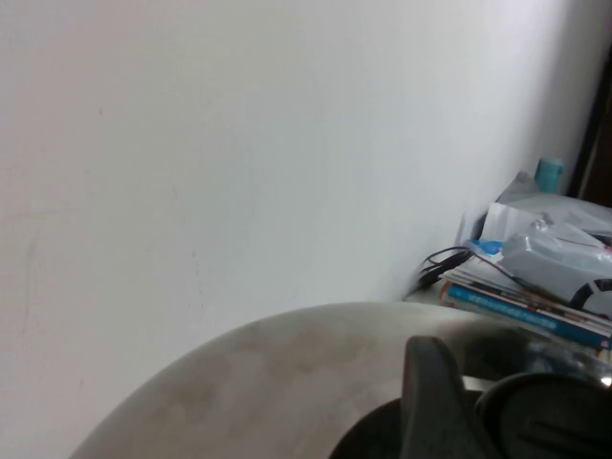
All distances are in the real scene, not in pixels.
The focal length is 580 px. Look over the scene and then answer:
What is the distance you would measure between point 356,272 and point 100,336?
1.244 ft

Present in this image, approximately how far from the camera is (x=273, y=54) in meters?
0.477

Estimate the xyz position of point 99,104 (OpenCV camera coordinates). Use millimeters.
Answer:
(-128, -84, 367)

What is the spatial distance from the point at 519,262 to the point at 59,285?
0.805 meters

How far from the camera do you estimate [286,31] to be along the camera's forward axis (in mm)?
479

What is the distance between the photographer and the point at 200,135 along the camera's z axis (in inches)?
17.66

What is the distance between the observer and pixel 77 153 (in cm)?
37.0

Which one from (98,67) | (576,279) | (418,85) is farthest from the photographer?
(576,279)

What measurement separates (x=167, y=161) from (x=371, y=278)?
42.9 centimetres

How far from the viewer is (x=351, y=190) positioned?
2.188 feet

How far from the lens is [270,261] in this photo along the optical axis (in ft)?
1.913

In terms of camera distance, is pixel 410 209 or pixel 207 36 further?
pixel 410 209

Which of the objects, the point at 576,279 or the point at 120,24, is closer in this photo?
the point at 120,24

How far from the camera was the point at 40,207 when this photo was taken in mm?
369

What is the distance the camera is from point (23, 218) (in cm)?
36.3

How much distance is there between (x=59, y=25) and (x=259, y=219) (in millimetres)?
263

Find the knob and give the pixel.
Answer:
(554,421)

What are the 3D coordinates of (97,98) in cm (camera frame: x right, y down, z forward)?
(-12.8, -8.6, 36.3)
